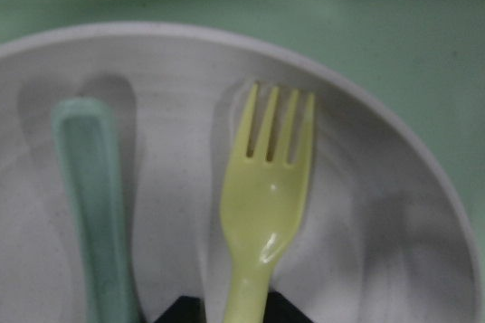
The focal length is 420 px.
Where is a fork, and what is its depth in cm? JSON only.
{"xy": [264, 192], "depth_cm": 12.7}
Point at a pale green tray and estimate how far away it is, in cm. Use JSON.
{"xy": [389, 15], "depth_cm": 12.3}
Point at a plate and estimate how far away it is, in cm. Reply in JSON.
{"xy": [379, 264], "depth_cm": 14.2}
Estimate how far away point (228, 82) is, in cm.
11.7
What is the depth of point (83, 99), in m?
0.12
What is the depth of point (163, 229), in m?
0.14
